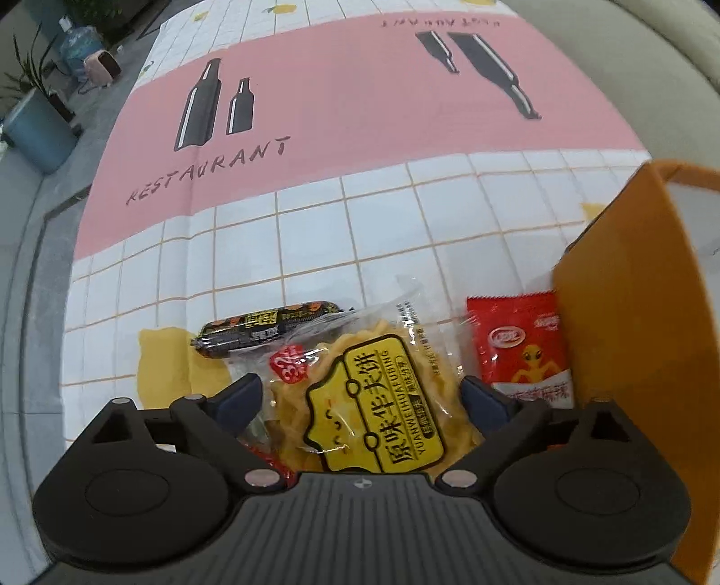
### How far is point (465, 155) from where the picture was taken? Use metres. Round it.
Approximately 0.23 metres.

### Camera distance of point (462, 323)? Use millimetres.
Close to 188 millimetres.

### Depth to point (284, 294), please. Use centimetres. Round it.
Close to 20 centimetres.

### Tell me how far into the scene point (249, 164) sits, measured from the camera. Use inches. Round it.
The depth is 10 inches.

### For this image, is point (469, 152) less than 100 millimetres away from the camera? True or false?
false

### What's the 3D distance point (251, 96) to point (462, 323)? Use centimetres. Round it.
Somewhere around 29 centimetres.

